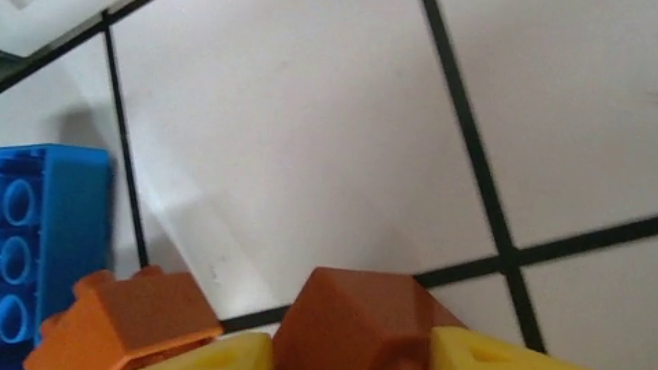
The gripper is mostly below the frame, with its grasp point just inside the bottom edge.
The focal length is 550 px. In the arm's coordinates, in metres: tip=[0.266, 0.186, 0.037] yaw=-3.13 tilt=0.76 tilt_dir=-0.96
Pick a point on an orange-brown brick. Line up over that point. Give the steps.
Orange-brown brick: pixel (353, 354)
Going straight down, the gripper lands at: (350, 360)
Offset right in the picture ~ 0.003 m
Offset up in the picture ~ 0.002 m
Picture right, in the arm's axes = (cos(yaw), sin(yaw)) = (cos(-3.13), sin(-3.13)) = (-1.000, -0.012)
Picture up, in the arm's axes = (-sin(yaw), cos(yaw)) = (0.012, -1.000)
Move = offset right * picture right + offset up * picture up = 0.003 * (-1.000, -0.012) + 0.002 * (0.012, -1.000) = (-0.003, -0.002) m
Goal = tip + move = (0.266, 0.186) + (-0.003, -0.002) = (0.263, 0.184) m
Distance to move = sqrt((-0.003)**2 + (-0.002)**2) = 0.004 m
Lined up before moving (within 0.02 m)? 0.004 < 0.02, so yes
